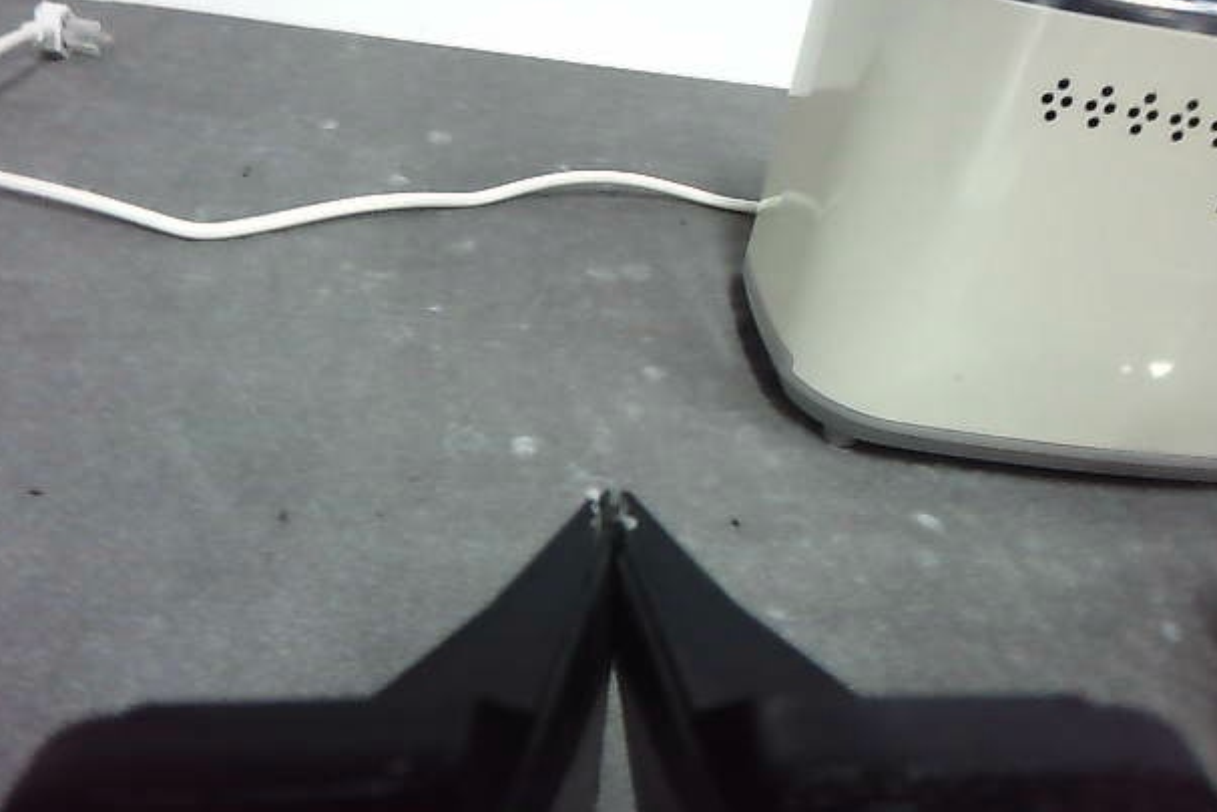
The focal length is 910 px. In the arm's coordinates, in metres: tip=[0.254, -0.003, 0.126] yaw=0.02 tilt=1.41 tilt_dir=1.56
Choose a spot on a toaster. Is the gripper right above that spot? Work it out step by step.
Toaster: at (979, 240)
Spot straight below the gripper: below the picture
Offset right in the picture ≈ 0.121 m
Offset up in the picture ≈ 0.170 m
Picture right, in the arm's axes = (cos(yaw), sin(yaw)) = (cos(0.02), sin(0.02)) = (1.000, 0.020)
Picture up, in the arm's axes = (-sin(yaw), cos(yaw)) = (-0.020, 1.000)
Move = offset right * picture right + offset up * picture up = 0.121 * (1.000, 0.020) + 0.170 * (-0.020, 1.000) = (0.118, 0.172) m
New position = tip + move = (0.254, -0.003) + (0.118, 0.172) = (0.372, 0.169) m
Distance to move = sqrt(0.118^2 + 0.172^2) = 0.209 m
Lined up (within 0.02 m)? 0.209 >= 0.02, so no
